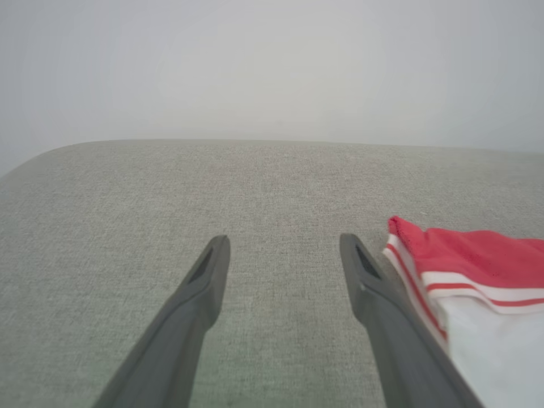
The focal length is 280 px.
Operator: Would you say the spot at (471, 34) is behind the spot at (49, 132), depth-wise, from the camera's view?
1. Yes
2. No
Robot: 2. No
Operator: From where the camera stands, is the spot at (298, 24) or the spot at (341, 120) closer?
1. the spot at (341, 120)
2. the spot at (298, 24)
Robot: 2. the spot at (298, 24)
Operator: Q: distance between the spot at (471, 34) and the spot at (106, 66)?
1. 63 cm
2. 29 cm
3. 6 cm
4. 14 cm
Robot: 1. 63 cm
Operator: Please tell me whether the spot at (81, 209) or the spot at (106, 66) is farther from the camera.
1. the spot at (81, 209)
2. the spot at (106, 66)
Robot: 2. the spot at (106, 66)
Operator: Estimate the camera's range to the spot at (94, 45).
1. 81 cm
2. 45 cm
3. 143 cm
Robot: 2. 45 cm
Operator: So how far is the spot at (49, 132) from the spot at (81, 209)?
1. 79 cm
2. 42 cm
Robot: 2. 42 cm
